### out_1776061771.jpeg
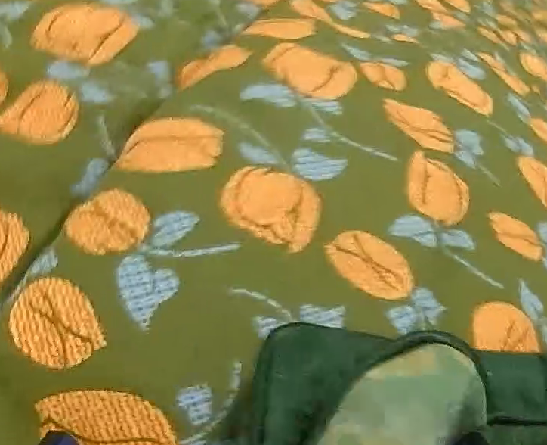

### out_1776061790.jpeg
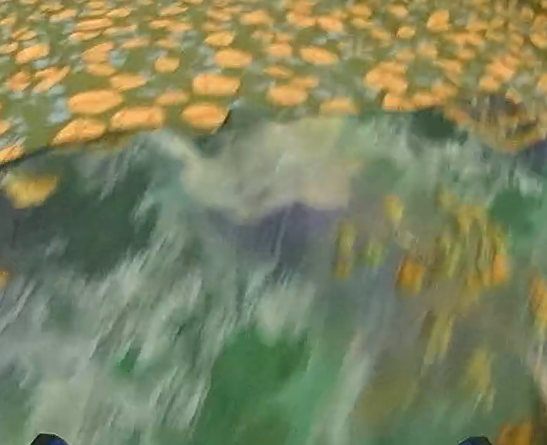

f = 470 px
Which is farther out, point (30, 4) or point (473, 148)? Ranking point (30, 4) and point (473, 148) by depth, the farther comes out as point (30, 4).
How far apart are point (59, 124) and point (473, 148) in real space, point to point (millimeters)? In the real scene, point (59, 124) and point (473, 148) are separated by 348 mm, point to point.
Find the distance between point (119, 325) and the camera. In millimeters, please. The z-distance from the camera to point (119, 325) is 184 mm.
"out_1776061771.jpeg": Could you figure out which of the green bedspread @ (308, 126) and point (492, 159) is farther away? Looking at the green bedspread @ (308, 126) and point (492, 159), the one further back is point (492, 159).
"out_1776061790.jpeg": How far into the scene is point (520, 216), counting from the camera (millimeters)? Point (520, 216) sits 244 mm from the camera.
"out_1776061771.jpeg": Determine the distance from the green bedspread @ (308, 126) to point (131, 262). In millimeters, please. The green bedspread @ (308, 126) and point (131, 262) are 100 mm apart.
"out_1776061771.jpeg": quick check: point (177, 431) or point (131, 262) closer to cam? For point (177, 431) versus point (131, 262), closer to the camera is point (177, 431).
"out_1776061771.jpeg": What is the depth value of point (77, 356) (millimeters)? Point (77, 356) appears at a camera distance of 114 mm.
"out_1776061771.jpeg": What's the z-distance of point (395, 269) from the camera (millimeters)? Relative to the camera, point (395, 269) sits at a depth of 161 mm.
